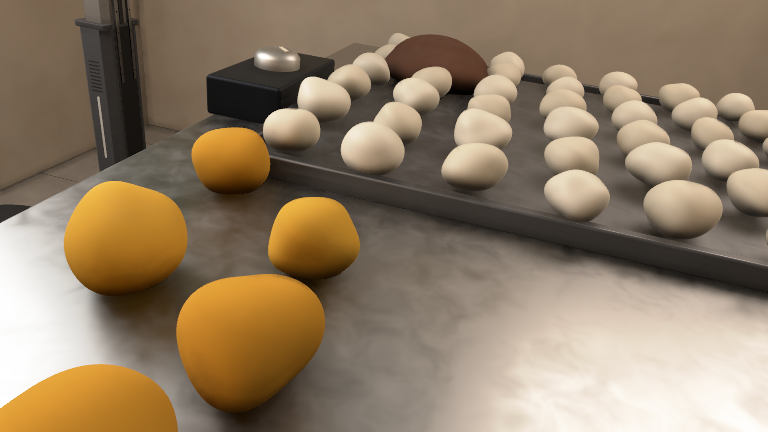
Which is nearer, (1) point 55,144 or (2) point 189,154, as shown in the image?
(2) point 189,154

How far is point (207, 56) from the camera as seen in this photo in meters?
2.965

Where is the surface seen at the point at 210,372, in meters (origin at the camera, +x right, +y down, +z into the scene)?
(-0.150, 0.135, 0.469)

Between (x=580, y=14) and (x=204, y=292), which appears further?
(x=580, y=14)

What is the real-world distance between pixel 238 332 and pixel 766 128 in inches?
59.90

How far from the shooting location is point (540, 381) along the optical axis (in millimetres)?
607

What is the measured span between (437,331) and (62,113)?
2610mm

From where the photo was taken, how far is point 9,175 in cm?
240.2

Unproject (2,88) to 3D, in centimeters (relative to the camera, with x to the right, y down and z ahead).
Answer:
(-160.0, -53.5, 227.3)

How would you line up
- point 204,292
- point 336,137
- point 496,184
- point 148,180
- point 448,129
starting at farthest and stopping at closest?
point 448,129 > point 336,137 > point 496,184 > point 148,180 > point 204,292

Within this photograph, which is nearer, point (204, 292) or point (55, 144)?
point (204, 292)

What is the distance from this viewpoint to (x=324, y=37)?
275.3cm

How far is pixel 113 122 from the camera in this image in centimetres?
169.5

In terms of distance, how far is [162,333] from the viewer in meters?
0.601

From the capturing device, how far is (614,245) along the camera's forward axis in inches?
34.06

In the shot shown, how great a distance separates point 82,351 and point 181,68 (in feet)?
9.125

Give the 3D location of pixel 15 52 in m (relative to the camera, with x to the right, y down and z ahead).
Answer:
(-1.560, -0.692, 2.293)

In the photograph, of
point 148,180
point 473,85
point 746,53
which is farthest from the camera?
point 746,53

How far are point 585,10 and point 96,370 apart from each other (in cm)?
251.2

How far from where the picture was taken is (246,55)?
114.34 inches

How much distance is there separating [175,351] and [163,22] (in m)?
2.825

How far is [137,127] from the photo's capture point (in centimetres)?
178.8

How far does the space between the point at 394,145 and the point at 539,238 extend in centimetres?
28.9
